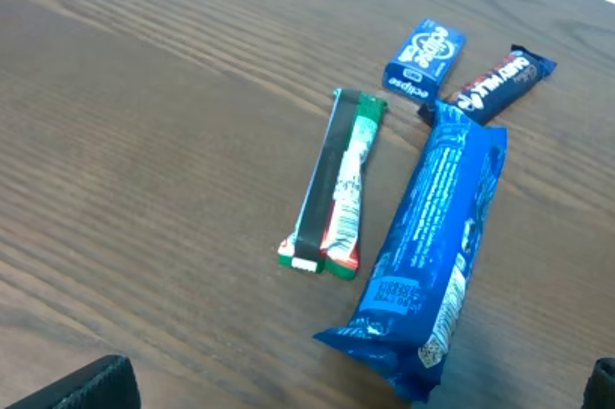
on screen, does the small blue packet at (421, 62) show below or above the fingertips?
above
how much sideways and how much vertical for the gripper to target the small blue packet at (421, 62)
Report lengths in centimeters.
right by 4.5 cm; up by 1.6 cm
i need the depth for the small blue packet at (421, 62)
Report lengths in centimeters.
33.9 cm
